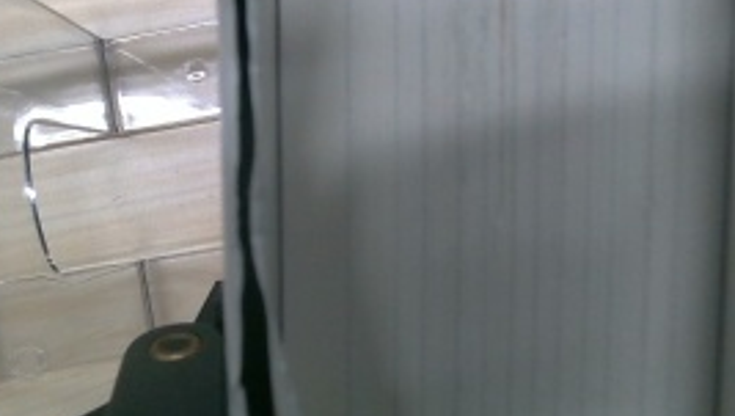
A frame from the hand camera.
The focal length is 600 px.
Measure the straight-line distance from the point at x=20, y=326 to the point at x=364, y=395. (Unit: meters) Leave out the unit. 0.251
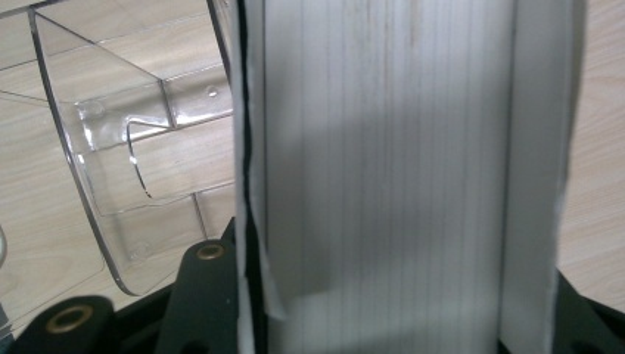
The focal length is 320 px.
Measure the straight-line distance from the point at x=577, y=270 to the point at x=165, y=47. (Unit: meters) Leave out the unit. 0.408
